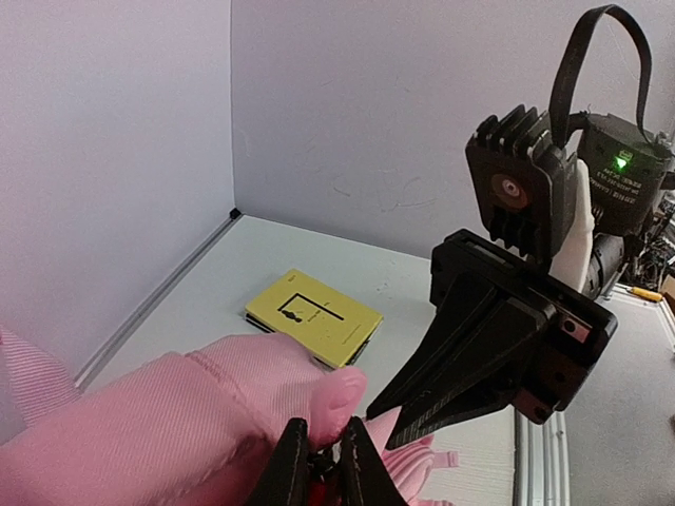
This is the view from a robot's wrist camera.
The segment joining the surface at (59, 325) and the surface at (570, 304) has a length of 0.653 m.
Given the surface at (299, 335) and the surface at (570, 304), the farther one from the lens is the surface at (299, 335).
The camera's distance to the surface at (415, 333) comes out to 0.667 m.
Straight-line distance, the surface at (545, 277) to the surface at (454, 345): 0.057 m.
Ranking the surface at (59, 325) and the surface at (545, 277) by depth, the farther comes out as the surface at (59, 325).
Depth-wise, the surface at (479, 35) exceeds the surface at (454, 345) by 0.452 m.
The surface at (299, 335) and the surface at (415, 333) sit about 0.225 m from each other.
